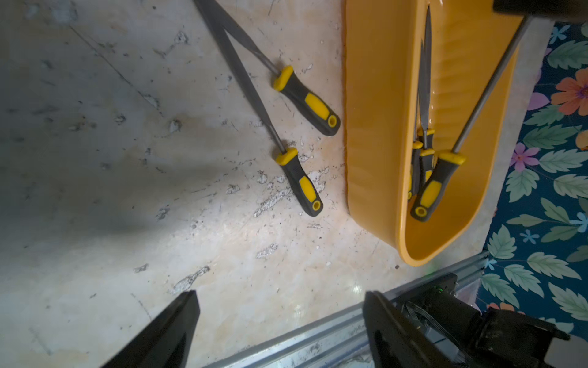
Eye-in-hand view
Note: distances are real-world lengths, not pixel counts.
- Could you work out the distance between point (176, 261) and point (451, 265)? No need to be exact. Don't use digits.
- fifty-one centimetres
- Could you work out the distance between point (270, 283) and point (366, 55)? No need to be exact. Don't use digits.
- nineteen centimetres
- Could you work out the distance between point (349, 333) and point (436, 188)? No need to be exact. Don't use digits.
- twenty-one centimetres
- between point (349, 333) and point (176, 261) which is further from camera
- point (349, 333)
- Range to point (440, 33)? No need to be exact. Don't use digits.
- twenty-two centimetres
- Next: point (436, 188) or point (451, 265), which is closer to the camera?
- point (436, 188)
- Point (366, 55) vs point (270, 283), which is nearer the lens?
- point (366, 55)
